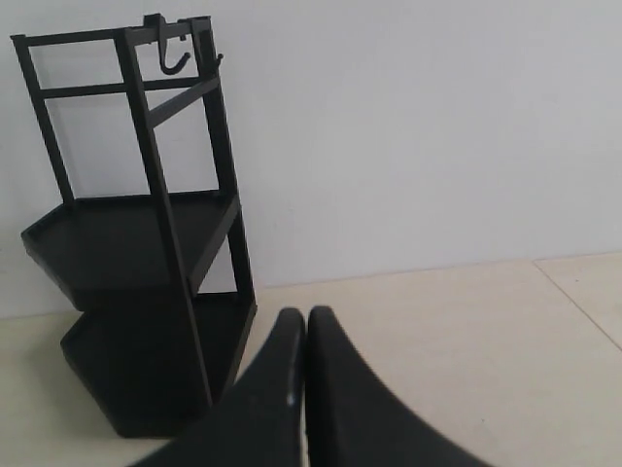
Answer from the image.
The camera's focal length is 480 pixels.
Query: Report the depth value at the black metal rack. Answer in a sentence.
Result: The camera is 0.419 meters from the black metal rack.
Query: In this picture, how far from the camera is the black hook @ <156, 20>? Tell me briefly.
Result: About 0.384 meters.
